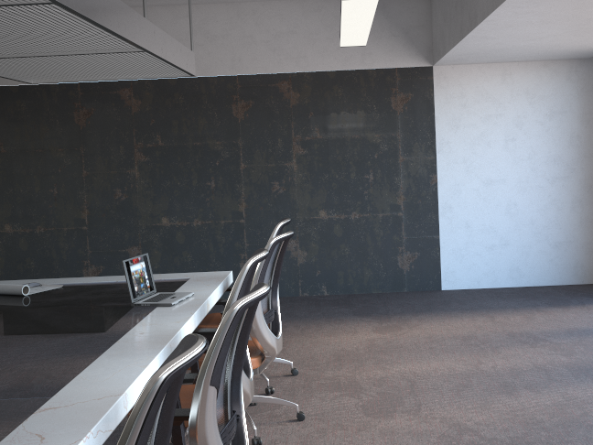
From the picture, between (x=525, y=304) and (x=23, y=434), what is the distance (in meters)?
6.34

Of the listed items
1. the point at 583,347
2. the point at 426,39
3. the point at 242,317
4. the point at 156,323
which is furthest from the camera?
the point at 426,39

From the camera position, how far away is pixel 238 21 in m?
9.07

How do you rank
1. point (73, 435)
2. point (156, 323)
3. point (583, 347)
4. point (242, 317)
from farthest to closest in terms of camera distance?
point (583, 347), point (156, 323), point (242, 317), point (73, 435)

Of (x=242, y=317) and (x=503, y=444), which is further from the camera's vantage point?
(x=503, y=444)

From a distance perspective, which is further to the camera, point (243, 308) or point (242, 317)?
point (242, 317)

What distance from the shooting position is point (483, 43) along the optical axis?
7212 millimetres

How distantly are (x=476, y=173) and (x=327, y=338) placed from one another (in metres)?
3.06

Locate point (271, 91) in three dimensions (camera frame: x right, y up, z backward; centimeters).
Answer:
(-28, 148, -913)

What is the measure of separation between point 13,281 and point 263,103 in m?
3.82

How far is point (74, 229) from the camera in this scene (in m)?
9.37

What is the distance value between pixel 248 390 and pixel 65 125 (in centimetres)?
621

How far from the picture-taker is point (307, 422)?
4.95 meters

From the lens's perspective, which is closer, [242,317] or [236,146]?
[242,317]

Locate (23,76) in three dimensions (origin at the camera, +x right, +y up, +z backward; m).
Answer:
(-2.12, 1.13, -6.34)

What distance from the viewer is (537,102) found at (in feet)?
29.5

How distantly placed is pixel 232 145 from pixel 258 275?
15.7 feet

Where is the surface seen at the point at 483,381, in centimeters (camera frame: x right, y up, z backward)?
(129, -109, -559)

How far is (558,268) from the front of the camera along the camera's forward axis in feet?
30.0

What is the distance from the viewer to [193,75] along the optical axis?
6594 millimetres

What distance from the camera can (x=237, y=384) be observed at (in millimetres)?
3055

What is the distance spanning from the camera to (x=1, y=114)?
9.30 meters

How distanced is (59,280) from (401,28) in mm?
4840
